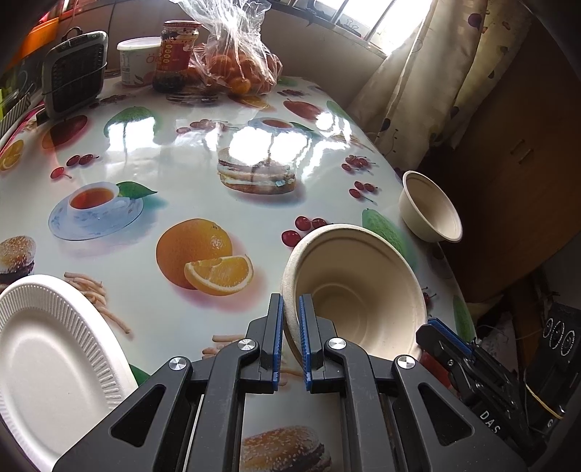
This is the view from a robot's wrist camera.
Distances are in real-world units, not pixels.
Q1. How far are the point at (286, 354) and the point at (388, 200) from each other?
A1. About 27.7 cm

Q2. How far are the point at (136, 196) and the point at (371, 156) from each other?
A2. About 38.1 cm

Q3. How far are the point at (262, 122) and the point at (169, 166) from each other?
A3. About 17.6 cm

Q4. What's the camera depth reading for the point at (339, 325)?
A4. About 18.3 cm

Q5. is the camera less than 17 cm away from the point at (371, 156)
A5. No

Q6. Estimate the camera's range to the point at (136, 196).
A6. About 17.1 cm

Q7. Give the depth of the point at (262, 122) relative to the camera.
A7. About 31.3 cm

